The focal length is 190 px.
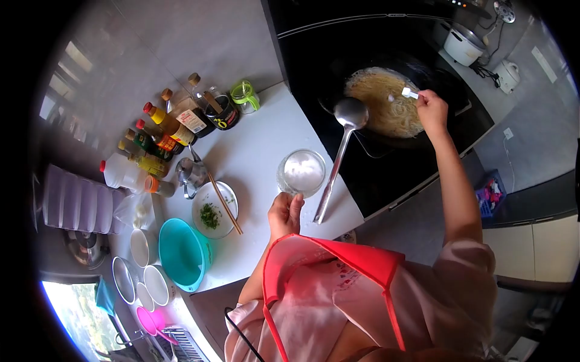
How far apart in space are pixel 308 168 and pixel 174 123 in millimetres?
530

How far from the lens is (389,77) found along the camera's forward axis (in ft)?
1.694

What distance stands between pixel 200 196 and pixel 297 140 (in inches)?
15.03

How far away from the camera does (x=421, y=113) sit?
12.54 inches

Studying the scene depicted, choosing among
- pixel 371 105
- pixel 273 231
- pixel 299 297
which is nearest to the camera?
pixel 299 297

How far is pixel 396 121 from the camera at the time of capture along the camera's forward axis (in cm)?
47.5

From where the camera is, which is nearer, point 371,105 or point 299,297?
point 299,297

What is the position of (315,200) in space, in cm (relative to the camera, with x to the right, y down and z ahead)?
(2.0, 5.9, 53.8)

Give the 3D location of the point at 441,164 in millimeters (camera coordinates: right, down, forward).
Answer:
(269, -31, 308)

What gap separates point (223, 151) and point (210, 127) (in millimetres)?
120

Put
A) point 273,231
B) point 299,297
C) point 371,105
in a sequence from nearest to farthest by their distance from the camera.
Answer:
point 299,297 < point 273,231 < point 371,105

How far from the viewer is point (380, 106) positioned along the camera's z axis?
1.623ft

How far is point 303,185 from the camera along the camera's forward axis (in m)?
0.400

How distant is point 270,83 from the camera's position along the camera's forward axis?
0.639 meters

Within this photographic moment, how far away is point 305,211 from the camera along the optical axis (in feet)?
1.768

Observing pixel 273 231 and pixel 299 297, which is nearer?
pixel 299 297

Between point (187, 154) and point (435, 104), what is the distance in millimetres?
803

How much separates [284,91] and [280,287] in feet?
2.136

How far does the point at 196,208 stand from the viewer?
0.540m

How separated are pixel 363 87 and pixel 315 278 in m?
0.538

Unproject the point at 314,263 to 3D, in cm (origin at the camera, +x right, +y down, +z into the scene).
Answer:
(1.4, 19.9, 40.9)

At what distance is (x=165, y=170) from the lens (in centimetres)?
61.2

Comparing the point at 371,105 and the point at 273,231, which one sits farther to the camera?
the point at 371,105
